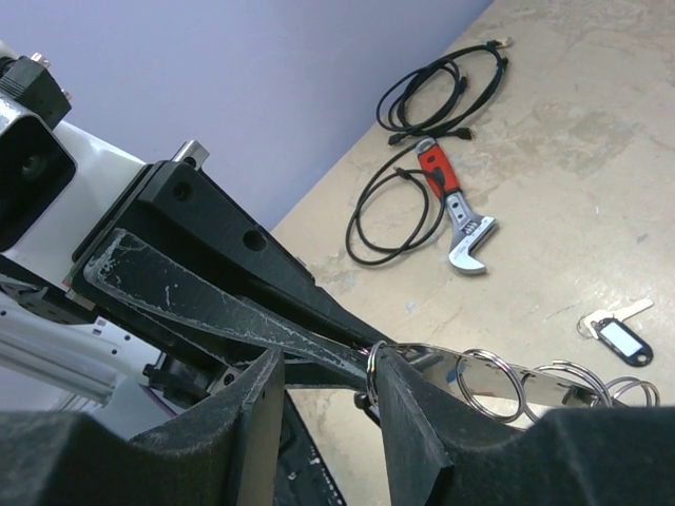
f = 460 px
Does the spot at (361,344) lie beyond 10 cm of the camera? yes
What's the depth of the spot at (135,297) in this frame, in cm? 16.0 cm, roughly.
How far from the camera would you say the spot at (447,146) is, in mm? Roughly 638 mm from the viewpoint.
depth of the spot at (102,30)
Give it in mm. Around 582 mm.
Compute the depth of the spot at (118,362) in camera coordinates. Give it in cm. About 47.2 cm.
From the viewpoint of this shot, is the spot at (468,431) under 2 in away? no
